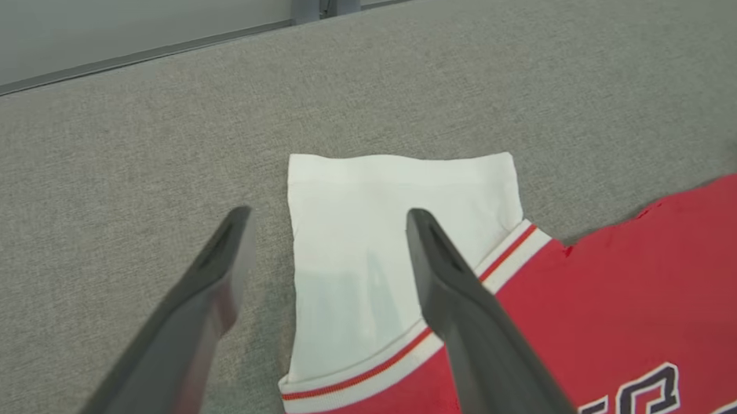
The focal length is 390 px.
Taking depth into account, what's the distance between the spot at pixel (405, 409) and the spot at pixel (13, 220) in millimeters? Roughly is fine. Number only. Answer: 230
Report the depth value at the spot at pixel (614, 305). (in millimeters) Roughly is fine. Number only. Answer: 231
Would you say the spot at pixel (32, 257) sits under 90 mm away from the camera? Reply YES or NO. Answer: NO
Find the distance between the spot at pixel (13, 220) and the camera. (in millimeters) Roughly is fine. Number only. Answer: 182
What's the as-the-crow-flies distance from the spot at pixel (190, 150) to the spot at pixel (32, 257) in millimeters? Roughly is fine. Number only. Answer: 100
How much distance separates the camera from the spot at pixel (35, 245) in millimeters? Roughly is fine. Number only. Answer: 180
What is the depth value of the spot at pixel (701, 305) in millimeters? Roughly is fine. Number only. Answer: 245
